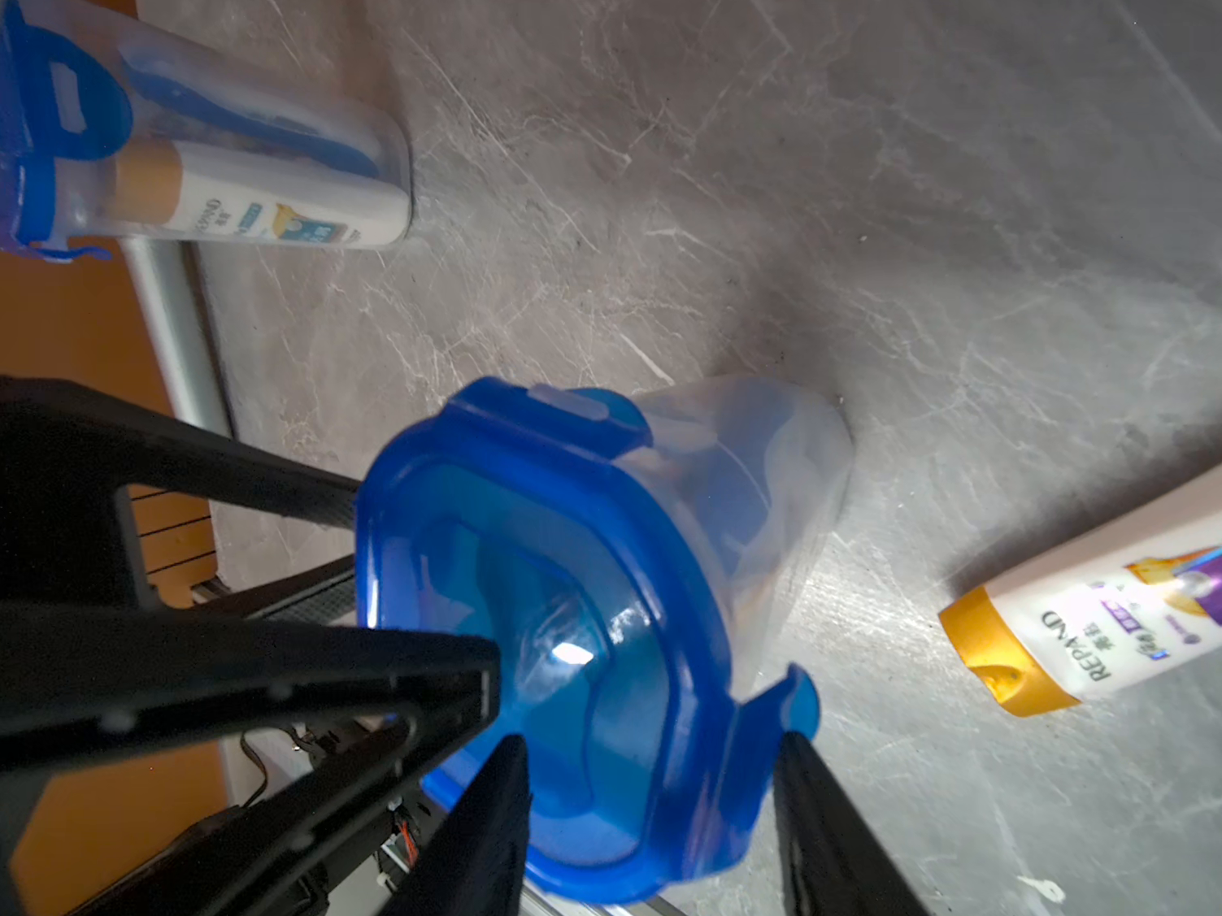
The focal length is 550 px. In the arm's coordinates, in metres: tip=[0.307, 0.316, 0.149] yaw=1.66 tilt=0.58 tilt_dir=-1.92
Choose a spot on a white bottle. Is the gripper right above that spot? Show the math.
White bottle: pixel (1084, 635)
Spot straight below the gripper: (655, 761)
Error right in the picture ≈ 0.074 m
Error up in the picture ≈ -0.013 m (measured in the arm's xy plane; from this camera angle, the point appears above the landing spot)
Picture right, in the arm's axes = (cos(yaw), sin(yaw)) = (cos(1.66), sin(1.66)) = (-0.089, 0.996)
Picture up, in the arm's axes = (-sin(yaw), cos(yaw)) = (-0.996, -0.089)
Move = error right × picture right + error up × picture up = 0.074 × (-0.089, 0.996) + (-0.013) × (-0.996, -0.089) = (0.006, 0.075) m
Target = tip + move = (0.307, 0.316) + (0.006, 0.075) = (0.313, 0.391) m
Length of the move = √(0.006² + 0.075²) = 0.075 m
Lined up (within 0.02 m)? 0.075 ≥ 0.02, so no
